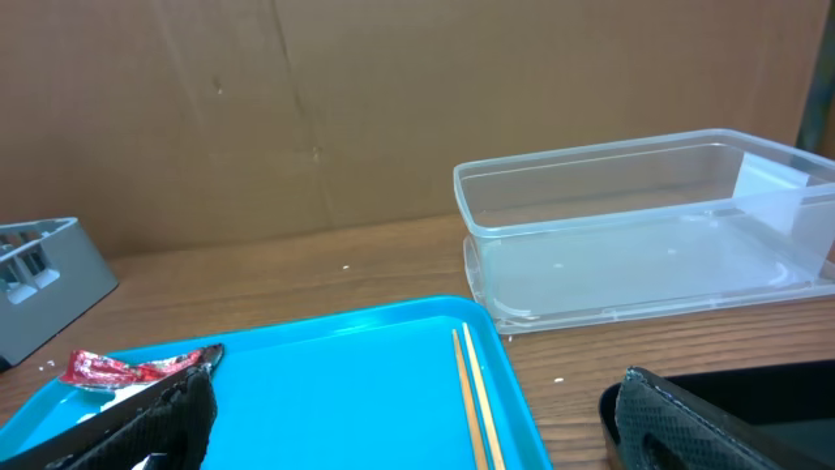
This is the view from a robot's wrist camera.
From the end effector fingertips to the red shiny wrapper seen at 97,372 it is 39.7 cm.
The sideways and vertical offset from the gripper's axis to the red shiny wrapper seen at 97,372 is 27.8 cm to the left and 19.1 cm down.
